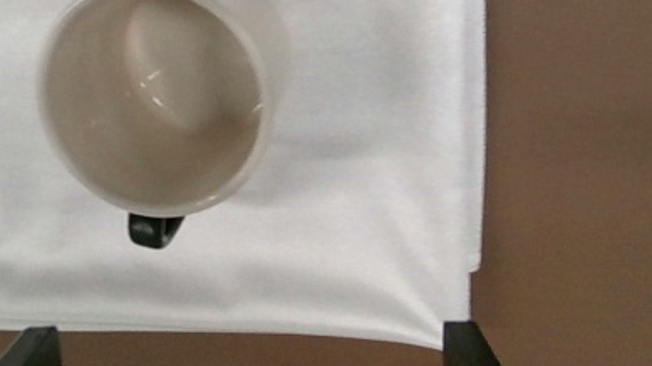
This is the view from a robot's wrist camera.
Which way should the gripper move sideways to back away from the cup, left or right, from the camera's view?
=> Right
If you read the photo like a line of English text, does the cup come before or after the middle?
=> Before
